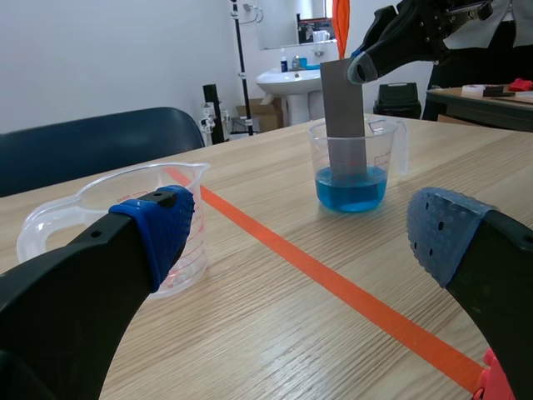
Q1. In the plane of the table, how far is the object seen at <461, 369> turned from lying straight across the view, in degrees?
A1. 56

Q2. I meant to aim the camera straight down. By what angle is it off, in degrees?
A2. 66

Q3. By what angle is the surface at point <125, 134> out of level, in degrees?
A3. 53

